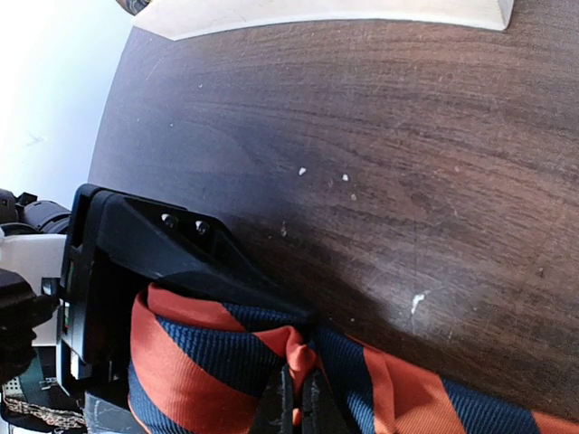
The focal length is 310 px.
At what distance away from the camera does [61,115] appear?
0.534 metres

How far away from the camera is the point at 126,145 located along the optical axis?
1.098 ft

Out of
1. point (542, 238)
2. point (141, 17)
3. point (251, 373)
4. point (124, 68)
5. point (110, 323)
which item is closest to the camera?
point (542, 238)

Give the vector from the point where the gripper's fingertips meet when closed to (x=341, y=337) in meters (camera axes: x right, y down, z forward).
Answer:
(0.014, -0.015, 0.000)

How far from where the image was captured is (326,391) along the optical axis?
73 millimetres

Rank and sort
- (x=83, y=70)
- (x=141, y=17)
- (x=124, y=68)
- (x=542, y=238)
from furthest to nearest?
(x=83, y=70) → (x=124, y=68) → (x=141, y=17) → (x=542, y=238)

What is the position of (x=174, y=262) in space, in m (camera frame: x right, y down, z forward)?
(-0.039, 0.015, 0.093)

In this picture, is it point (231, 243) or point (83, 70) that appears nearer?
point (231, 243)

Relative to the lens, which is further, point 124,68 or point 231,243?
point 124,68

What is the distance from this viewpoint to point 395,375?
77 mm

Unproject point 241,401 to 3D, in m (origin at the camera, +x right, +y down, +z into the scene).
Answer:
(-0.016, 0.057, 0.081)

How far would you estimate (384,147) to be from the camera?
9.7 cm

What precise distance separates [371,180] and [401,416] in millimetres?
75

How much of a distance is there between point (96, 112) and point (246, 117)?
63.6cm

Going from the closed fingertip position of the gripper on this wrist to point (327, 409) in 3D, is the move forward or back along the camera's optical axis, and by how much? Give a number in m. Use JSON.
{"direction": "back", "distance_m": 0.027}

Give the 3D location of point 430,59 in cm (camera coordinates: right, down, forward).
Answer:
(4.6, -5.2, 8.7)

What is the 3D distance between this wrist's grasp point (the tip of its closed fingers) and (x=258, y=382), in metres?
0.016

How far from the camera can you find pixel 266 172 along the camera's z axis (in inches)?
5.44

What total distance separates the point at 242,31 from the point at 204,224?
0.129m

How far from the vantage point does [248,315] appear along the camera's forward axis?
8.9 cm

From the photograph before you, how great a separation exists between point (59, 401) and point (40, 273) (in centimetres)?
88.8

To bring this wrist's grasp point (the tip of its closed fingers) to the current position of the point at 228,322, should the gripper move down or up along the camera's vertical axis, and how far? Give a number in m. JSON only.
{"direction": "up", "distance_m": 0.022}

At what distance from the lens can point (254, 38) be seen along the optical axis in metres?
0.161

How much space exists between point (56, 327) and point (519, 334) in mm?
175

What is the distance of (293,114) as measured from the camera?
130mm

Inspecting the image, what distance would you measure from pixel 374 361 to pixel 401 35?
4.35 inches

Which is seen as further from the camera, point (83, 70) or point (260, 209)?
point (83, 70)
